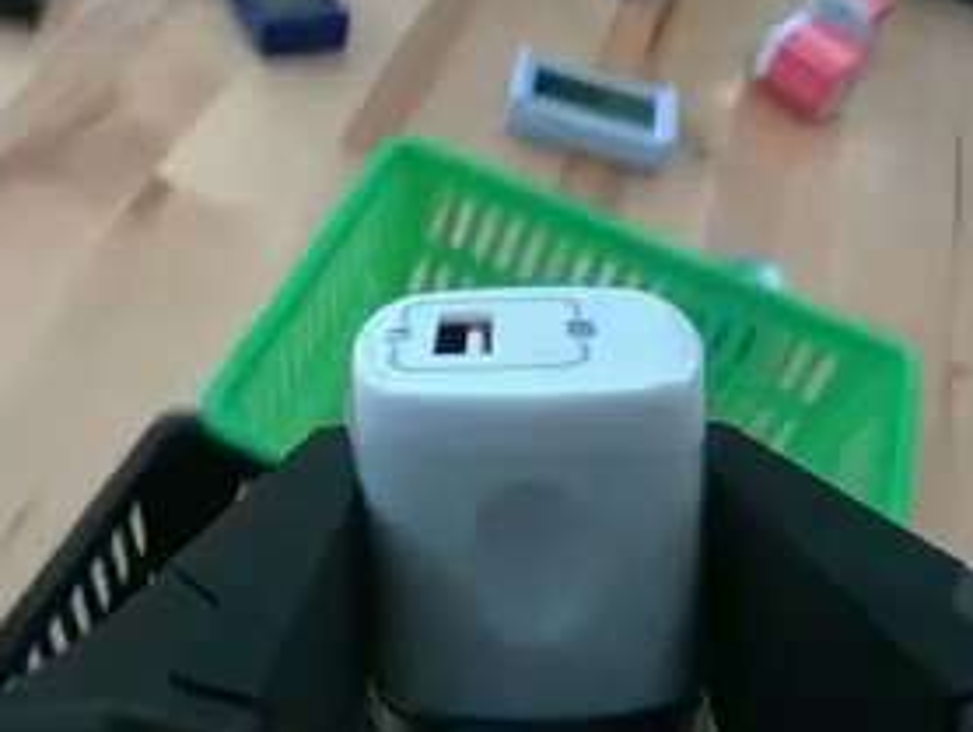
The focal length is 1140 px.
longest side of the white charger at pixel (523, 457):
35 mm
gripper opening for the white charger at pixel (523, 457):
25 mm
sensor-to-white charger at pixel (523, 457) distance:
83 mm
